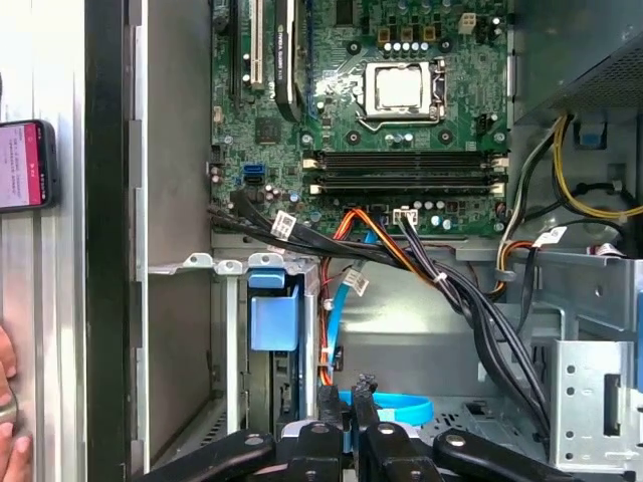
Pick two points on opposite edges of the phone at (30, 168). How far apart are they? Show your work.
Physical size ≈ 7.9 cm
Opposite edges: (30, 119), (30, 208)
Size in the image = 208 − 119 = 89 px
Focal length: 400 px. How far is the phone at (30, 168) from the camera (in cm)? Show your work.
Depth = focal length × physical size ÷ size in the image = 400 × 7.9 ÷ 89 = 35.5 cm
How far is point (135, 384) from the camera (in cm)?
18.7
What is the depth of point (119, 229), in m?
0.180
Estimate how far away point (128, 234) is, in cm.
18.3
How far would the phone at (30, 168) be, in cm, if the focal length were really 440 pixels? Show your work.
Depth = focal length × physical size ÷ size in the image = 440 × 7.9 ÷ 89 = 39.1 cm
